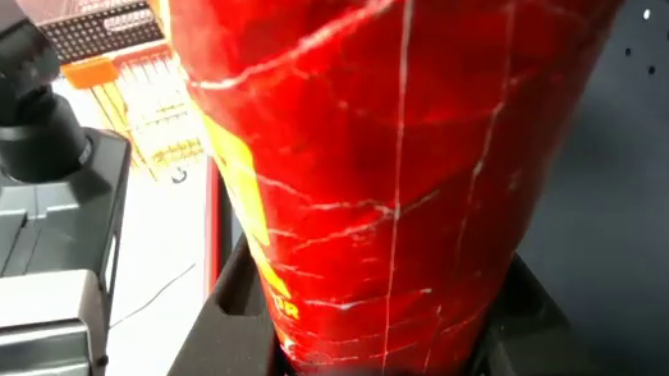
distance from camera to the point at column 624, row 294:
21cm
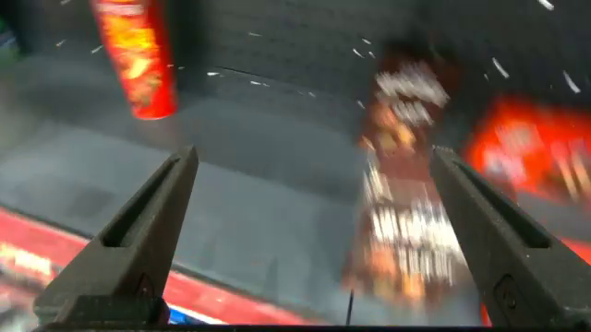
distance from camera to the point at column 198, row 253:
31cm
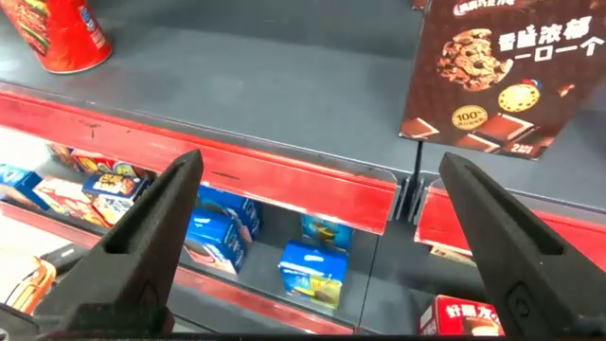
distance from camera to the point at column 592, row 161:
19cm
